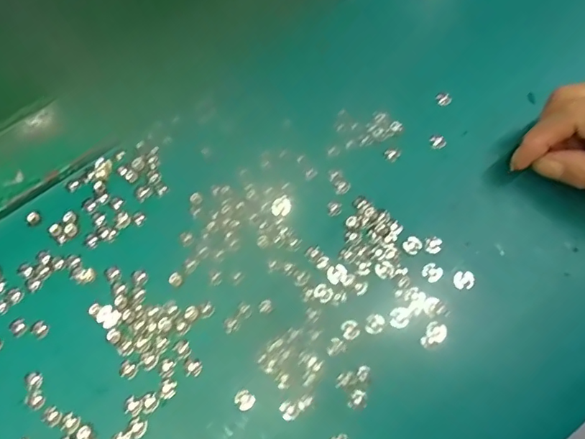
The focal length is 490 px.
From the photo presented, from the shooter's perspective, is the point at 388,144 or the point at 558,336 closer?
the point at 558,336

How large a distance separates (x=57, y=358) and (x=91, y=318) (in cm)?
2.9

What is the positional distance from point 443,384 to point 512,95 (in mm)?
459

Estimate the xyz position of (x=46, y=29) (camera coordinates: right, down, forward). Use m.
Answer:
(-0.457, -0.352, 0.899)

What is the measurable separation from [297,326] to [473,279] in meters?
0.109

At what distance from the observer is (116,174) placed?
0.318 metres

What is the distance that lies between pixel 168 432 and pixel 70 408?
0.188 ft

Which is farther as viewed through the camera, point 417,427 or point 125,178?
point 125,178

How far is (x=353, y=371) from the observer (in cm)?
27.7

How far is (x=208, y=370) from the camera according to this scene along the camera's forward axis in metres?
0.277

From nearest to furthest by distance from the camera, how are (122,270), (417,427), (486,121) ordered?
(417,427) → (122,270) → (486,121)

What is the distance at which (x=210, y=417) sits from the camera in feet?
0.881

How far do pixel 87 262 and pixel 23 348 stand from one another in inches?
2.37

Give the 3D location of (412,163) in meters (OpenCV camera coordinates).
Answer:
(0.079, -0.037, 0.324)

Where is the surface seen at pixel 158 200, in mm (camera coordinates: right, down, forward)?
(-87, -13, 314)

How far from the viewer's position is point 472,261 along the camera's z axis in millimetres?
301

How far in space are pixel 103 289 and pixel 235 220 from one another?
9.0 centimetres

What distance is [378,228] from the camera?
0.307 meters

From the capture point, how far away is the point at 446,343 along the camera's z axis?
0.930ft

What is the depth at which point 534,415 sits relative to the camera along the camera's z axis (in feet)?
0.884

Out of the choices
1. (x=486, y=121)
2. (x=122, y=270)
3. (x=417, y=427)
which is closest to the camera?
(x=417, y=427)

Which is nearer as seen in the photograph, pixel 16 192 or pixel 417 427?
pixel 417 427

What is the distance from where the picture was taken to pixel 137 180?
317mm
